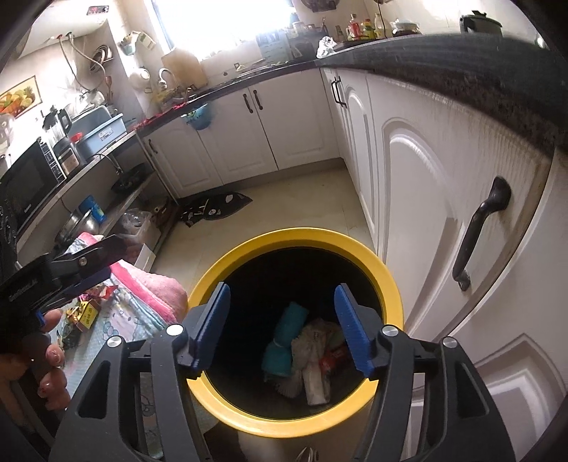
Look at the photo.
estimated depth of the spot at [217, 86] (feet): 4.7
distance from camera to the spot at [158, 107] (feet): 4.8
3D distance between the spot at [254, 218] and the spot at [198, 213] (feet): 1.6
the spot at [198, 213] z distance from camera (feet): 4.8
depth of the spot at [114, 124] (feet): 3.3
